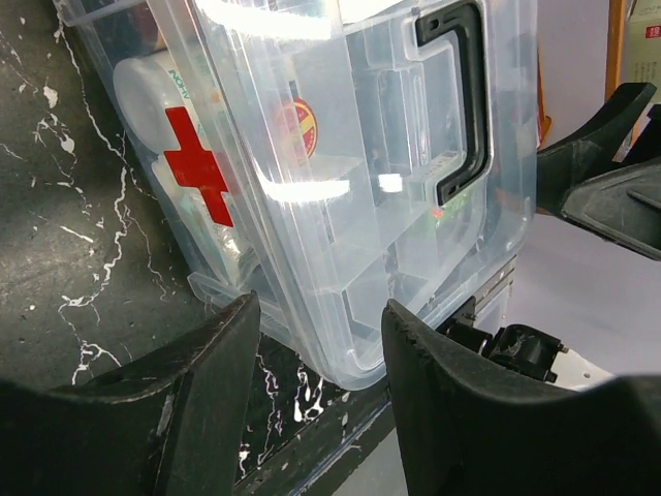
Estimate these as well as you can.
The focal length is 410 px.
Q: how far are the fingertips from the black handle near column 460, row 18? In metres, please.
approx. 0.125 m

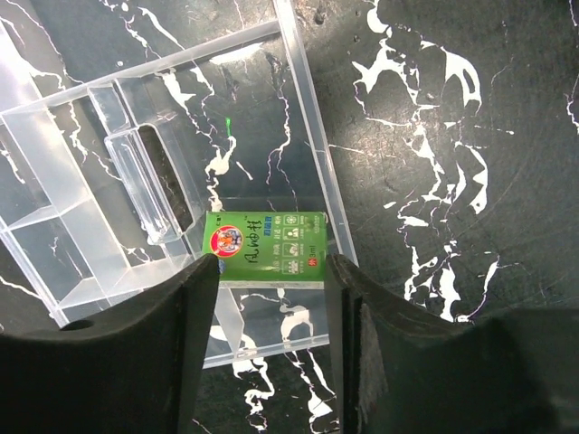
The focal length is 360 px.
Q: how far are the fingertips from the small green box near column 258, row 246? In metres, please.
approx. 0.008 m

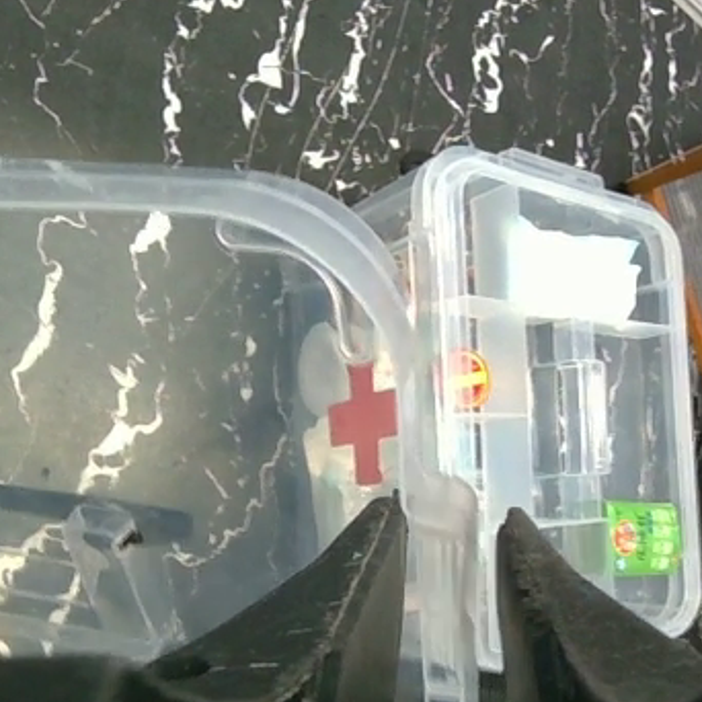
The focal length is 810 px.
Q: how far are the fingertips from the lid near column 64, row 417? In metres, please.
approx. 0.239 m

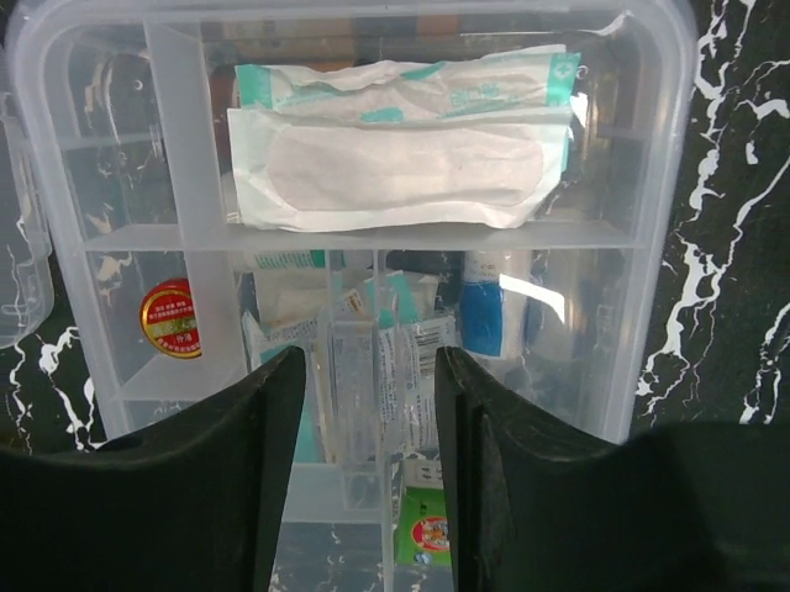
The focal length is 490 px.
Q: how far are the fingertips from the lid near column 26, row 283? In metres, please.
approx. 0.235 m

